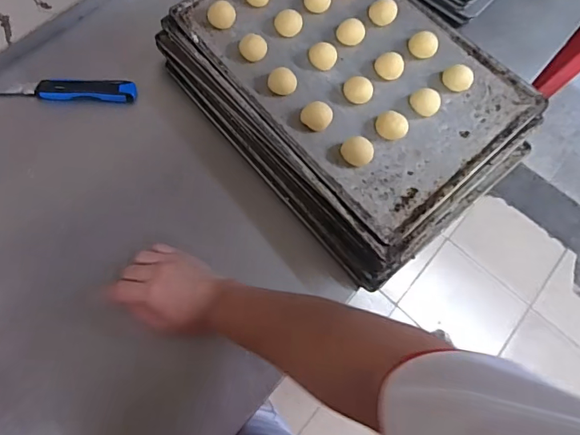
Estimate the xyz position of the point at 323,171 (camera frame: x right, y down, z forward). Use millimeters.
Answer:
(38, -63, 583)

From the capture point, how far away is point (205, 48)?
0.600 meters

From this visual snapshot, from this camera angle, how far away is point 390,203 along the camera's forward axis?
0.596 meters

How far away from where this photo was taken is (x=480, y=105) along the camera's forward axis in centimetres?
67.4

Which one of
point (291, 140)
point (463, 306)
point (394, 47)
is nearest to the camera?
point (291, 140)

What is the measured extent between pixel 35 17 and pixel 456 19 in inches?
28.12

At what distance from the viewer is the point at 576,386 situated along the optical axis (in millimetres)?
1578

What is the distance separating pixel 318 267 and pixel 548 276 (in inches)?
51.69

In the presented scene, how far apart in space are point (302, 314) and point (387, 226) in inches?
7.83

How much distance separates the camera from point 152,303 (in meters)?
0.511

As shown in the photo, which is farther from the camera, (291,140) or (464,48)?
(464,48)

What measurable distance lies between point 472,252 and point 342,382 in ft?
4.411

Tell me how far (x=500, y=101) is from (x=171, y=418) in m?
0.611

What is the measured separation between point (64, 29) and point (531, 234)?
5.215 ft

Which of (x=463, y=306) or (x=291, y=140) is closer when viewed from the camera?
(x=291, y=140)

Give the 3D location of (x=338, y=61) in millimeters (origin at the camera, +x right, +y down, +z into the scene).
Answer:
(68, -234, 650)

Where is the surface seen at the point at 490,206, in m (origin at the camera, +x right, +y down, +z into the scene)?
(0.650, -0.061, 1.669)

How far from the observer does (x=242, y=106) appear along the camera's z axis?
0.587 meters

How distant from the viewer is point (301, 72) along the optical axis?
0.630m

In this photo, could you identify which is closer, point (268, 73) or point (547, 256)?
point (268, 73)

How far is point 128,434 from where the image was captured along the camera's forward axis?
0.526m

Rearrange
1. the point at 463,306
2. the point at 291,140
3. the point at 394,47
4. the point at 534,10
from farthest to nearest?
the point at 463,306 → the point at 534,10 → the point at 394,47 → the point at 291,140

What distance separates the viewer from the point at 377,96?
2.117 feet
